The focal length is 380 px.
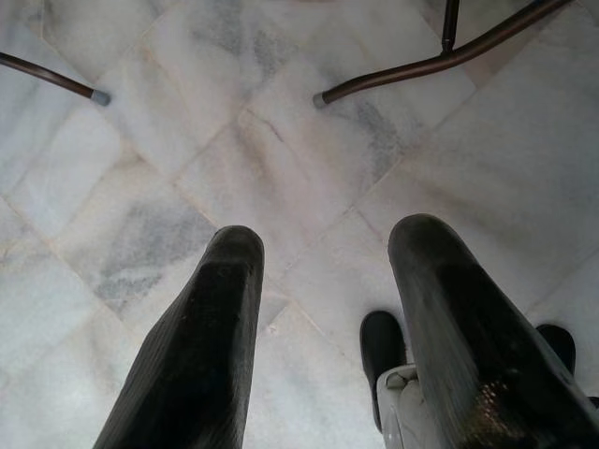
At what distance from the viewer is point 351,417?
0.619m

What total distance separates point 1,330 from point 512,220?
0.935m

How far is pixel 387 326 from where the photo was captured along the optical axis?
609 mm

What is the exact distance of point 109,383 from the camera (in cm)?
67.3

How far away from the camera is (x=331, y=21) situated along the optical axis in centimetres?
70.6

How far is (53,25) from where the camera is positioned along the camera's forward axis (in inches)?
31.10

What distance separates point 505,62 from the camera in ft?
2.161

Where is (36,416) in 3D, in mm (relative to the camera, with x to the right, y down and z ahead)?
(-480, 347, 683)

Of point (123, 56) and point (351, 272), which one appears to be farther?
point (123, 56)

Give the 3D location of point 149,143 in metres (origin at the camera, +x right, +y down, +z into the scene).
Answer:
(-0.290, -0.152, 0.718)

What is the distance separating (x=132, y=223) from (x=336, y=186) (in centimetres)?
37.9

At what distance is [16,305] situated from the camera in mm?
713

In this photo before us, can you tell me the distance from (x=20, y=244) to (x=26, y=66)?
32.8cm

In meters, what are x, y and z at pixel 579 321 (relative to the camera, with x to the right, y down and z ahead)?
(0.431, 0.152, 0.591)

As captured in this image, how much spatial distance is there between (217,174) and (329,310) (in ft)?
1.027

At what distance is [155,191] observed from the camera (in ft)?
2.308

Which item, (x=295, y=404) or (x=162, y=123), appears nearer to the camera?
(x=295, y=404)

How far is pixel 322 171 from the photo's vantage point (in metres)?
0.673

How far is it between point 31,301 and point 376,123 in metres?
0.717

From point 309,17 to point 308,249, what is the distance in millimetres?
436

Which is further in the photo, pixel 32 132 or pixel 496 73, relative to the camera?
pixel 32 132
